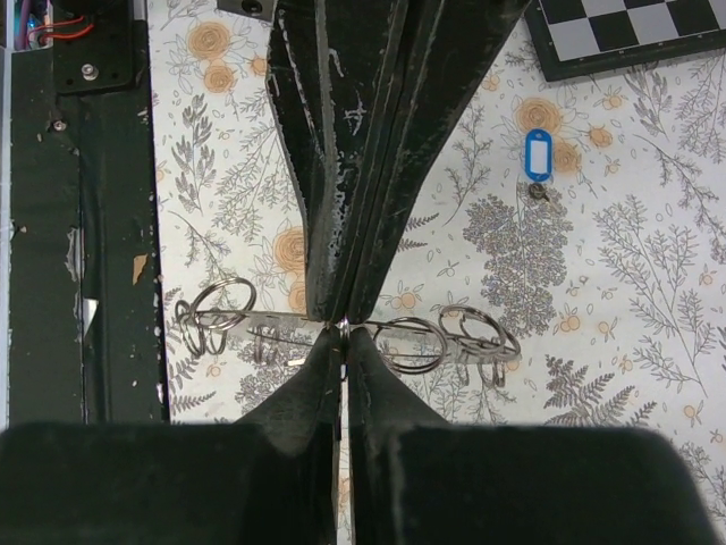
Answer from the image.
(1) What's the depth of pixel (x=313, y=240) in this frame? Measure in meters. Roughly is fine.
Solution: That's 0.13 meters.
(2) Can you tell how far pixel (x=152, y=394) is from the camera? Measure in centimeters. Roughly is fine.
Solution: It's about 37 centimeters away.
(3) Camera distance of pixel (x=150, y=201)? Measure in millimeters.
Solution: It's roughly 408 millimeters from the lens.
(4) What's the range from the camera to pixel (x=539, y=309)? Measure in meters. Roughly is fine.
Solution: Estimated at 0.40 meters.
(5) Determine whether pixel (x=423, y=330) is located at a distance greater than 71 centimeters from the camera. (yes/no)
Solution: no
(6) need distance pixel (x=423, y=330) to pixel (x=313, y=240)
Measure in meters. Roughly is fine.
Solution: I get 0.27 meters.
